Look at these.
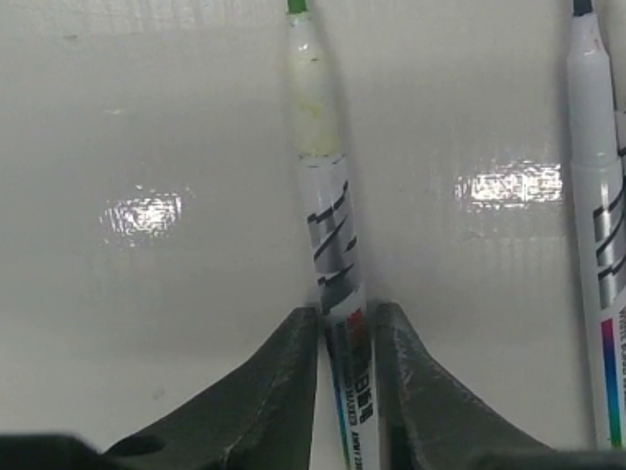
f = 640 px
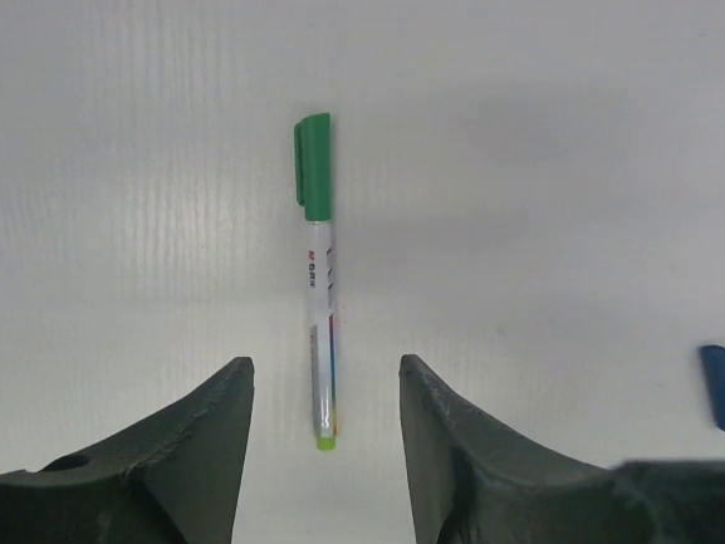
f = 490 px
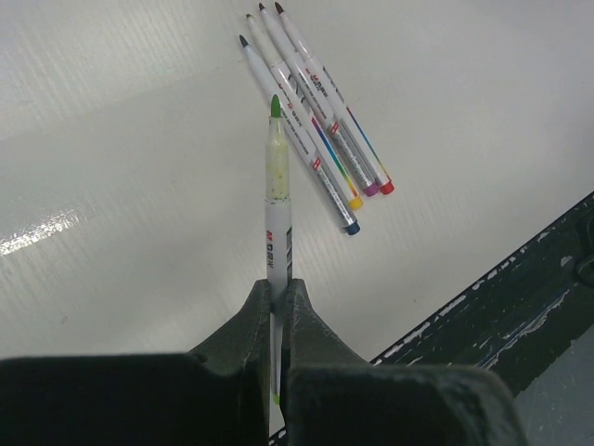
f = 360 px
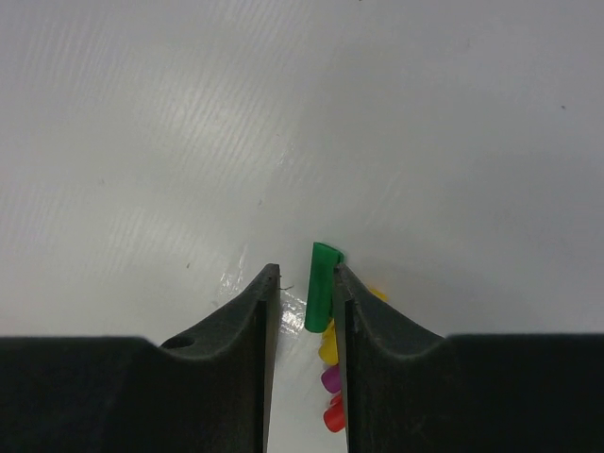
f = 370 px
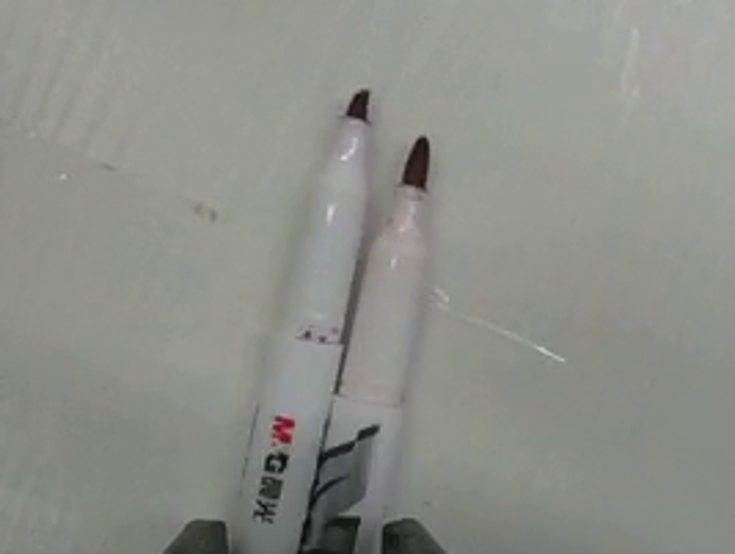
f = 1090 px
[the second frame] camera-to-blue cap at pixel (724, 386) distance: 9 inches
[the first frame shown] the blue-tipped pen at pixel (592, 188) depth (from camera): 5 inches
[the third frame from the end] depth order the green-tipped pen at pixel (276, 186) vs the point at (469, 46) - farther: the point at (469, 46)
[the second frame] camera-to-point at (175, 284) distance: 8 inches
